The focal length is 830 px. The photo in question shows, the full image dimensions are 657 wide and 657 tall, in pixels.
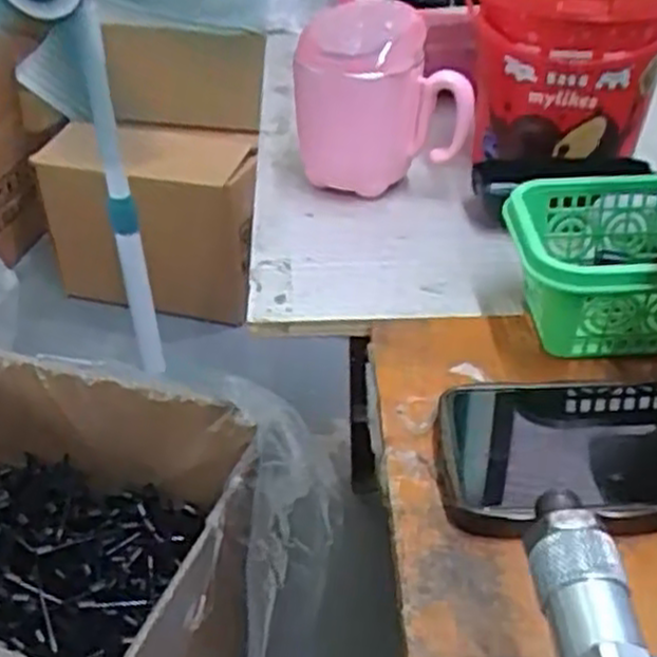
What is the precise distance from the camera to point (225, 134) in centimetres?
157.0

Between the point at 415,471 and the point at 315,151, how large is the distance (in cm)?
28.3

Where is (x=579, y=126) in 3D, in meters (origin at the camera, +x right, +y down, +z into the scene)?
(0.155, -0.123, 0.523)

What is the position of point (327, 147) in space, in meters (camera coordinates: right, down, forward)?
(0.000, -0.116, 0.550)

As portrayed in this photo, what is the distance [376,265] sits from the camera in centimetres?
48.4

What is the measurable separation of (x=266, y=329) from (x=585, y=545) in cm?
26.1

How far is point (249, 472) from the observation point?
0.715 m

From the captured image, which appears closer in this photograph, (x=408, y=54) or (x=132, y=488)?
(x=408, y=54)

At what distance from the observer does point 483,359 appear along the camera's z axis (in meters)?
0.405

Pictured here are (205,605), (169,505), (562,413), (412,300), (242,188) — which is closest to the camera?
(562,413)

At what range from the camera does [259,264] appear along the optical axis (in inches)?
18.97

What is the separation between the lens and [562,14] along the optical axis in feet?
1.574

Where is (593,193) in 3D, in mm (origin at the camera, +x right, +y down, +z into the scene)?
(136, -69, 434)

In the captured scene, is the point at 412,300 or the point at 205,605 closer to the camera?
the point at 412,300

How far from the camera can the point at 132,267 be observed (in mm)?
1285

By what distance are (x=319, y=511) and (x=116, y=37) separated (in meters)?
1.166

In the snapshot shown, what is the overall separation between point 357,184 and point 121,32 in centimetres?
113.9

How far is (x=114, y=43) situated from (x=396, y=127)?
3.965 ft

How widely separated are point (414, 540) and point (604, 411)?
0.145 meters

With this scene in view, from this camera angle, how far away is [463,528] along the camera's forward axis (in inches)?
12.31

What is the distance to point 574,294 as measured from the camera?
366 mm

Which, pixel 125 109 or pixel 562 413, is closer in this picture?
pixel 562 413

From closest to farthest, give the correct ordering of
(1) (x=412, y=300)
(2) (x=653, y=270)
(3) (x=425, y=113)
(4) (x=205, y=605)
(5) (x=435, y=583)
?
(5) (x=435, y=583)
(2) (x=653, y=270)
(1) (x=412, y=300)
(3) (x=425, y=113)
(4) (x=205, y=605)
